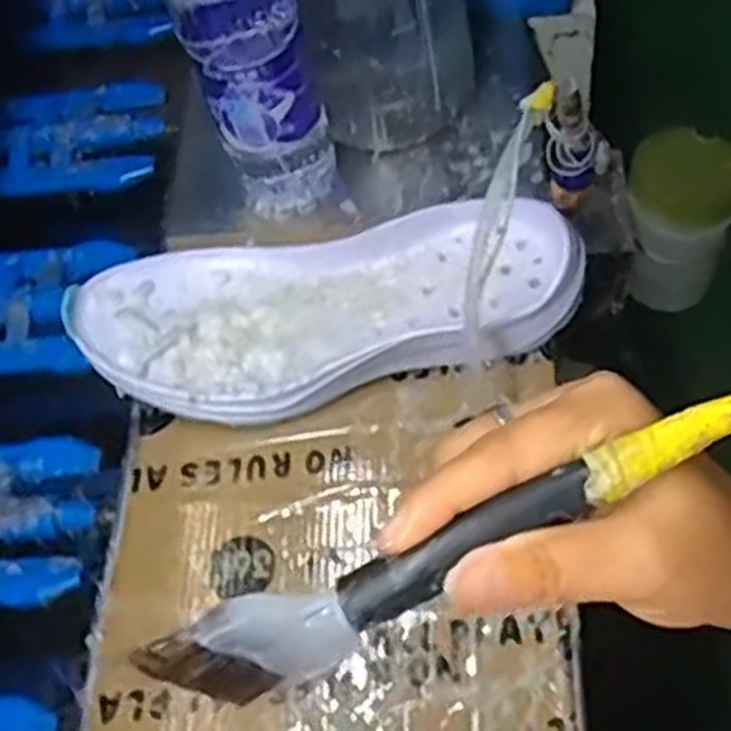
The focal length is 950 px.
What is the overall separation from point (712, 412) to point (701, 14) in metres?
0.447

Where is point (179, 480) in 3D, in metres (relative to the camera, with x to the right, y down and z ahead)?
(-0.099, 0.061, 0.532)

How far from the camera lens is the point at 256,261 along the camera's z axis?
55.9cm

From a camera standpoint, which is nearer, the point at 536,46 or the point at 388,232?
the point at 388,232

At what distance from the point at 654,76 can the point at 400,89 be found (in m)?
0.211

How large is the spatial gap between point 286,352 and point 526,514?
29.6cm

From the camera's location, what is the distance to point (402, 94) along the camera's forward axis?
58.0 centimetres

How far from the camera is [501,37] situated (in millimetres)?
662

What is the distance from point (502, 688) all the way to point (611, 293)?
1.067ft

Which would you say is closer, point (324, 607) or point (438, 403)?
point (324, 607)

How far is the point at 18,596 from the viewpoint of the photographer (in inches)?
22.18

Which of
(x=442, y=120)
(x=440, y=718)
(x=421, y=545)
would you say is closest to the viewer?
(x=421, y=545)

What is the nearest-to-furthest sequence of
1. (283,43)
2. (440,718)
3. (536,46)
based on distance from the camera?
(440,718) → (283,43) → (536,46)

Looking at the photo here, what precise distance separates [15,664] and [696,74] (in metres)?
0.661

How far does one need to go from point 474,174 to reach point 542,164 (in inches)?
1.75

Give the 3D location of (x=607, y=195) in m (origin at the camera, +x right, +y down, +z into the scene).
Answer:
(0.171, -0.120, 0.652)

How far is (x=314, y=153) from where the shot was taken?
0.606 m

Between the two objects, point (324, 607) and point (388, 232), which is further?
point (388, 232)

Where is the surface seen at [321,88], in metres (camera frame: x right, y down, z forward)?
(-0.027, -0.168, 0.567)

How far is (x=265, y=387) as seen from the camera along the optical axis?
52.1cm

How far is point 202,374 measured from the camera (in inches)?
20.88

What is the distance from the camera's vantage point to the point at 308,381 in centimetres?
51.9

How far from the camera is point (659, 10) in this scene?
62.7 cm
